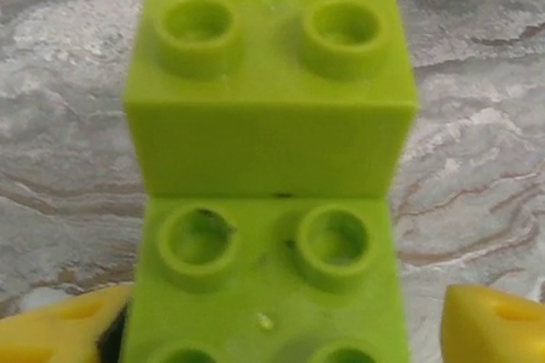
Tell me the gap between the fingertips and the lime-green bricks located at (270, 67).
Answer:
Close to 0.050 metres.
